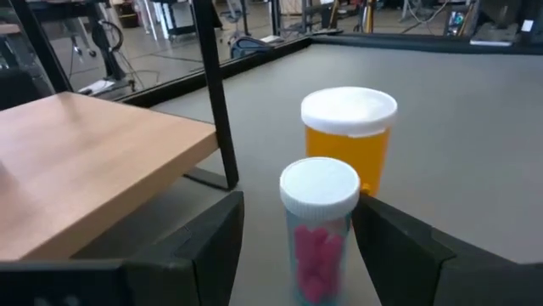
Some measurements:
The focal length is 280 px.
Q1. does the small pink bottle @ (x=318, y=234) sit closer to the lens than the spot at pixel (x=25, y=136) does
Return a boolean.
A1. true

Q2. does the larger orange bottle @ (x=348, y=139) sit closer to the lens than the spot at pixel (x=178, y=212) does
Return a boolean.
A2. true

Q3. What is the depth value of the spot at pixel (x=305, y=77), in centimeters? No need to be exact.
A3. 39 centimeters from the camera.

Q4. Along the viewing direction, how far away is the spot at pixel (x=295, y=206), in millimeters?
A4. The depth is 87 millimeters.

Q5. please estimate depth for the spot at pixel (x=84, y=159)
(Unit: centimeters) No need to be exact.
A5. I'd estimate 15 centimeters.

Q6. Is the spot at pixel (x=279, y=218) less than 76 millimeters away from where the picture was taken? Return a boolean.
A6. false

